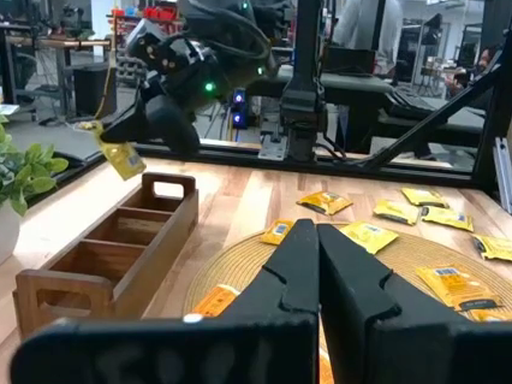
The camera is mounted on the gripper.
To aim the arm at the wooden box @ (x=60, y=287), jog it 18.7 cm left and 13.4 cm down.
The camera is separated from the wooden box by 30.3 cm.
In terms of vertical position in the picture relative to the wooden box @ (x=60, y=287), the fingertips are further up.
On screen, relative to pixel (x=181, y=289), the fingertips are higher.
